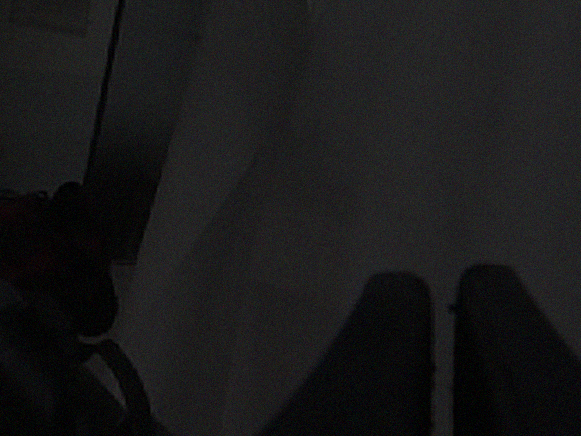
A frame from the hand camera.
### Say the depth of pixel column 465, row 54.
884mm

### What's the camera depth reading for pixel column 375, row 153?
934mm

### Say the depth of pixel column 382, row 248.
928mm

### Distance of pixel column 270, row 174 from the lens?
1009mm

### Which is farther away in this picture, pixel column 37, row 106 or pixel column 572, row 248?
Pixel column 37, row 106

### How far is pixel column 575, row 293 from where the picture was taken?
814mm

